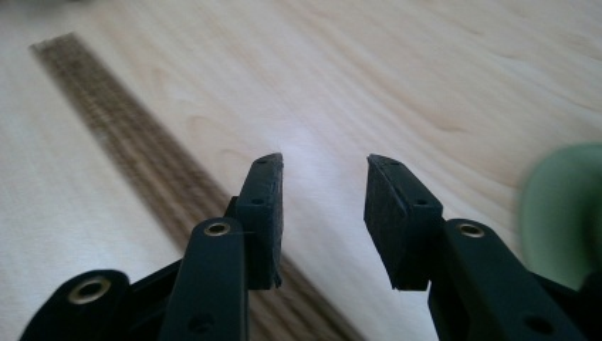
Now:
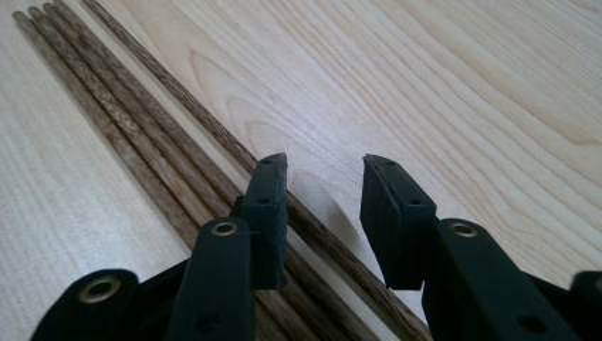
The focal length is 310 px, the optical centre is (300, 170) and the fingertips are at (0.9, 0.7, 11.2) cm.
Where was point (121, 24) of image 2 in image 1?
[107, 51]
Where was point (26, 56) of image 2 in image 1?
[35, 75]
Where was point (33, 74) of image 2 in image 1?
[40, 87]
